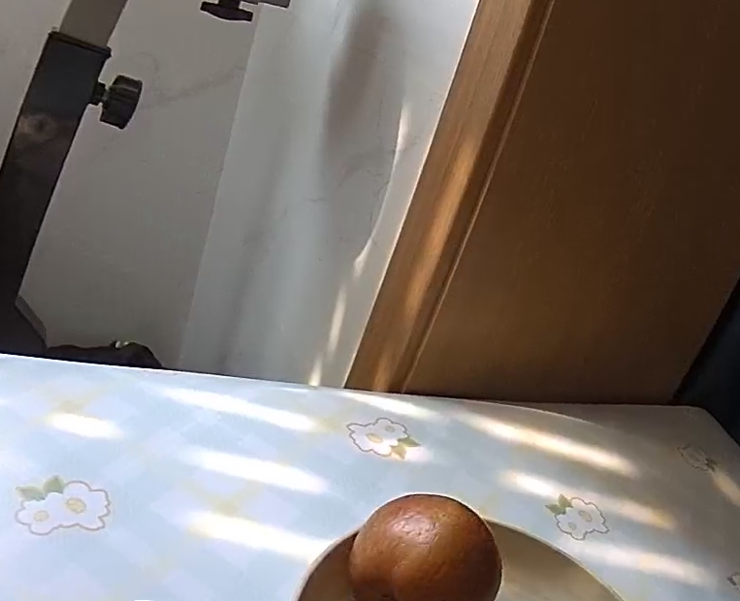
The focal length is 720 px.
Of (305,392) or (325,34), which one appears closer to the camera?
(305,392)

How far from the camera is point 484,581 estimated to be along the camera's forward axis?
0.280 m

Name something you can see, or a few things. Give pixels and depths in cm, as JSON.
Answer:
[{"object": "apple", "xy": [425, 566], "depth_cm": 27.0}, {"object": "plate", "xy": [587, 589], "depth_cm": 34.1}]

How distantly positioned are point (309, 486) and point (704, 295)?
417mm

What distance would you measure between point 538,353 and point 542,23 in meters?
0.255

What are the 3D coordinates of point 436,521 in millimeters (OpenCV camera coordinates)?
(29, 88, 285)

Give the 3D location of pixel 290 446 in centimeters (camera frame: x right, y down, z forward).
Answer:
(-4.4, 8.2, 40.0)

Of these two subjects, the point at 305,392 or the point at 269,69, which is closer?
the point at 305,392

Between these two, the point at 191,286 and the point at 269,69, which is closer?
the point at 269,69

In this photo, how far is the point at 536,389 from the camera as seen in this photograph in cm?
58.4

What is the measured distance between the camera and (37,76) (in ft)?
1.988

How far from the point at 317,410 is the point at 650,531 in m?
0.238

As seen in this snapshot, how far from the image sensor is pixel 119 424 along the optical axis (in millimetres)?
368

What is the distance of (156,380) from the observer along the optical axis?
418 mm

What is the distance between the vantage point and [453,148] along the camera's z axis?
48.0 centimetres

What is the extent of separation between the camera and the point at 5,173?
0.636m

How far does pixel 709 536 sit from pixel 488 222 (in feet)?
0.888

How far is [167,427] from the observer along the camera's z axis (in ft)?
1.242
